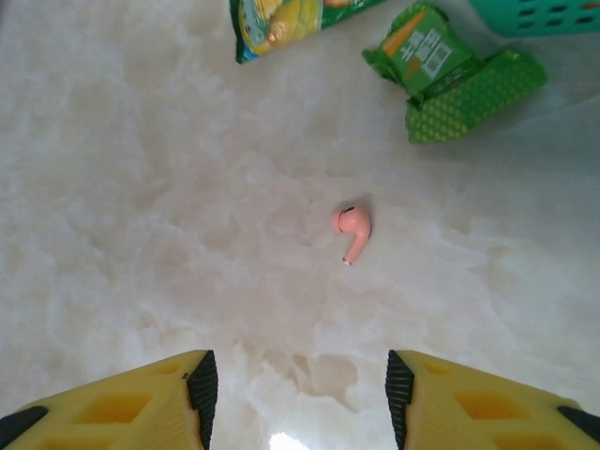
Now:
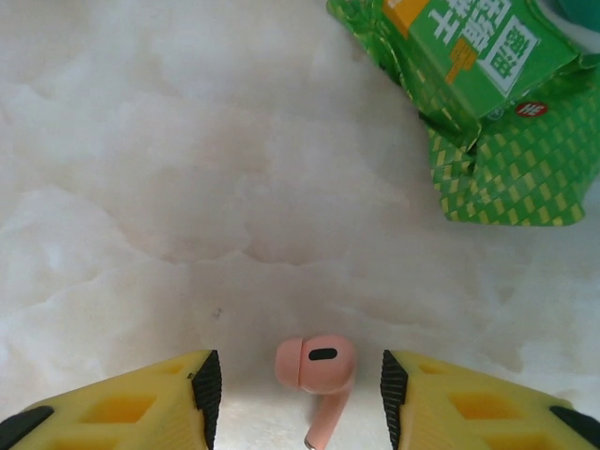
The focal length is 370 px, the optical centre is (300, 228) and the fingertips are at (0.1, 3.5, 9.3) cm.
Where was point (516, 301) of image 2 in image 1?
[467, 193]
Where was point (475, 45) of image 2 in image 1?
[421, 58]
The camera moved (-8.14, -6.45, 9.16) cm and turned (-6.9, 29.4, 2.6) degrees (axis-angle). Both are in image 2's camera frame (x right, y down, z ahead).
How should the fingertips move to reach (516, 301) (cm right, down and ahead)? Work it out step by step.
Match in image 1: (467, 193)
Lens distortion: small
Without the rotation = (467, 193) rotated by (6.9, -29.4, -2.6) degrees = (265, 148)
Parallax in x = 265 - 516 = -251 px
Pixels from centre = 265 - 300 = -35 px
Depth = (focal length * move right - pixels from centre * move ahead) / parallax = (370 * (-8.14) - (-35) * 9.16) / (-251) = (-3011.8 - (-320.6)) / (-251) = -2691.2 / (-251) = 10.7 cm
Right of the camera = (x - centre x) * depth / focal length = (516 - 300) * 10.7 / 370 = 6.2 cm
Down from the camera = (y - centre y) * depth / focal length = (301 - 228) * 10.7 / 370 = 2.1 cm
From the fingertips = (right, down, depth) - fingertips = (6.2, 2.1, 10.7) - (0.1, 3.5, 9.3) = (6.1, -1.4, 1.4) cm
Between the fingers? no
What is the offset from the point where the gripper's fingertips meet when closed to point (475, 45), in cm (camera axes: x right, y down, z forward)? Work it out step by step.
Match in image 1: (421, 58)
Lens distortion: small
Without the rotation = (421, 58) rotated by (6.9, -29.4, -2.6) degrees = (218, 4)
Parallax in x = 218 - 475 = -257 px
Pixels from centre = 218 - 300 = -82 px
Depth = (focal length * move right - pixels from centre * move ahead) / parallax = (370 * (-8.14) - (-82) * 9.16) / (-257) = (-3011.8 - (-751.12)) / (-257) = -2260.68 / (-257) = 8.8 cm
Right of the camera = (x - centre x) * depth / focal length = (475 - 300) * 8.8 / 370 = 4.2 cm
Down from the camera = (y - centre y) * depth / focal length = (45 - 228) * 8.8 / 370 = -4.4 cm
From the fingertips = (right, down, depth) - fingertips = (4.2, -4.4, 8.8) - (0.1, 3.5, 9.3) = (4.1, -7.9, -0.5) cm
Between the fingers? no
